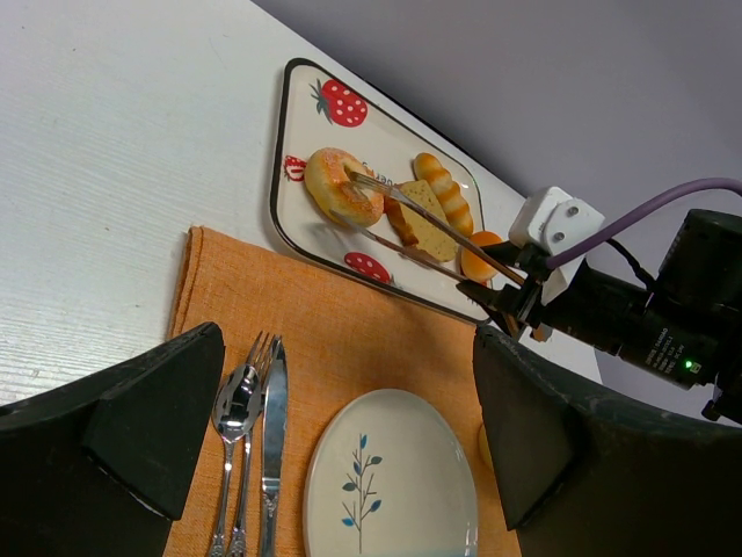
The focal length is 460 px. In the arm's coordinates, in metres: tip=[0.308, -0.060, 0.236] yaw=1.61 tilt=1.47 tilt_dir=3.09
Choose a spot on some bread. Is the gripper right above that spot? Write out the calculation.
Bread: pixel (328, 185)
Spot straight below the gripper: (129, 438)
Error right in the image ≈ 0.112 m
Error up in the image ≈ 0.257 m
Image right, in the arm's axes = (cos(yaw), sin(yaw)) = (cos(1.61), sin(1.61)) = (-0.039, 0.999)
Image up, in the arm's axes = (-sin(yaw), cos(yaw)) = (-0.999, -0.039)
Move = error right × image right + error up × image up = 0.112 × (-0.039, 0.999) + 0.257 × (-0.999, -0.039) = (-0.261, 0.102) m
Target = tip + move = (0.308, -0.060) + (-0.261, 0.102) = (0.047, 0.042) m
Distance to move = √((-0.261)² + 0.102²) = 0.280 m
Lined up (within 0.02 m)? 0.280 ≥ 0.02, so no
